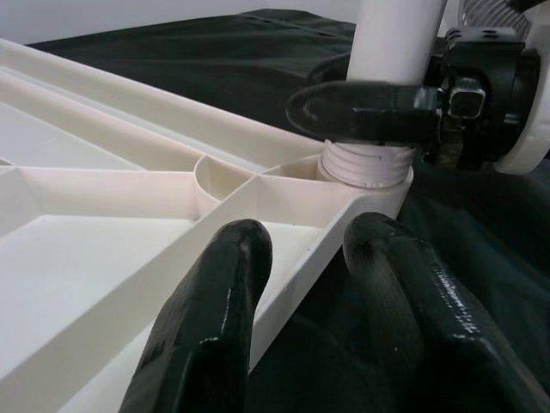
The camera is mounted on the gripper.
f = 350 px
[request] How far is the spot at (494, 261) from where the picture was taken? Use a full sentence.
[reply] The camera sees the spot at (494, 261) at a depth of 210 mm.
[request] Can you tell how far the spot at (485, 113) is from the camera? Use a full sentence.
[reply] Relative to the camera, the spot at (485, 113) sits at a depth of 140 mm.
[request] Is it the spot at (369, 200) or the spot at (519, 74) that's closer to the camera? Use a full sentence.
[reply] Of the spot at (369, 200) and the spot at (519, 74), the one in front from the camera's view is the spot at (519, 74).
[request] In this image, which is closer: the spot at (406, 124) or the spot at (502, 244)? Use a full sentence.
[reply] In the comparison between the spot at (406, 124) and the spot at (502, 244), the closer to the camera is the spot at (406, 124).
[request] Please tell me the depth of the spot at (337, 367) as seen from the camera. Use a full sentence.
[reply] The camera is separated from the spot at (337, 367) by 140 mm.
